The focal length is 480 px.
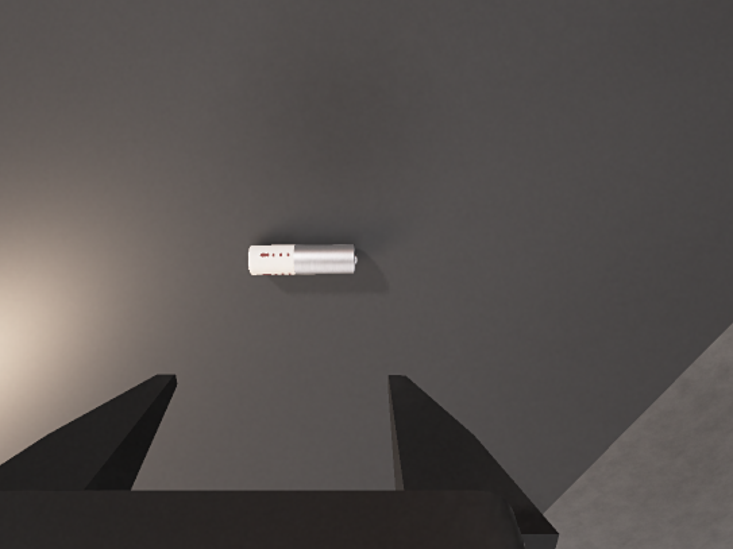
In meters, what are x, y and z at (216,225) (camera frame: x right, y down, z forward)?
(-0.072, -0.023, 0.232)

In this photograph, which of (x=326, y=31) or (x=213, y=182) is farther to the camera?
(x=213, y=182)

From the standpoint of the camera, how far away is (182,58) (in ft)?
0.649

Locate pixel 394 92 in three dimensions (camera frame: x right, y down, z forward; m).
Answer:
(0.012, -0.077, 0.205)

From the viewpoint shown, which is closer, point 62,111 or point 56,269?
point 62,111

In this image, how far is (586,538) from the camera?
5.682ft

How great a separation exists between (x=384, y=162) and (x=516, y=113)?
2.39 inches

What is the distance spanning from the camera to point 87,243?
0.235m

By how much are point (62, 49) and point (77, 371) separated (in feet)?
0.559

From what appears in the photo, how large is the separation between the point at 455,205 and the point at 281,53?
0.101m

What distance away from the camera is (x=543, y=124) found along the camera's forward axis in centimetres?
21.3

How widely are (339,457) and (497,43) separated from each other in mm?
250

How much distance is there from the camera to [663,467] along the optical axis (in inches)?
61.35

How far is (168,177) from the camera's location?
0.221 metres

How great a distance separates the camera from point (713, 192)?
22.8 centimetres

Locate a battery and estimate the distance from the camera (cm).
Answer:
[303,259], 22.6 cm

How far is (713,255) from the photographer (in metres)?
0.244
